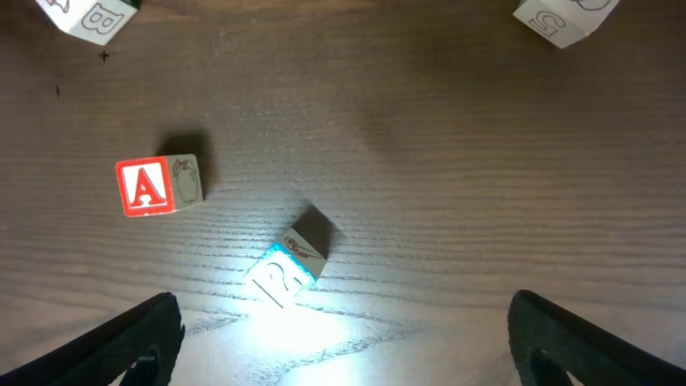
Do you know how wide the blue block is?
0.04 metres
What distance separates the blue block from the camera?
0.17 metres
